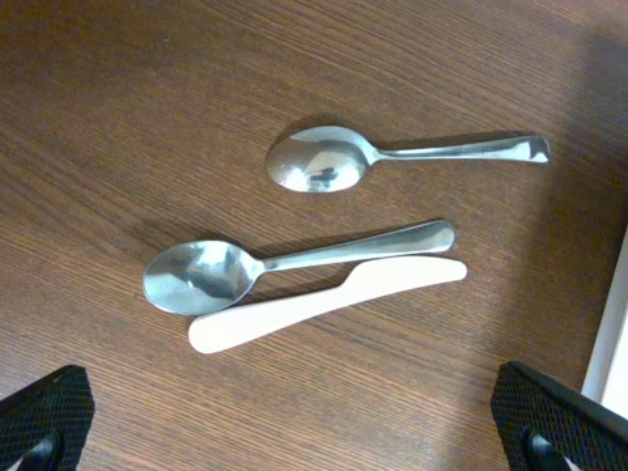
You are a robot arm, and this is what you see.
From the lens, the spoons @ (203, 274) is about 23.8 centimeters away.
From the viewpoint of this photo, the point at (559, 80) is 30.5 centimeters away.
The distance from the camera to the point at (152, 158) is 26.1 centimeters.
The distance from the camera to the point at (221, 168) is 26.6 centimeters.
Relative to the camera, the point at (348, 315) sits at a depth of 26.4 centimeters.
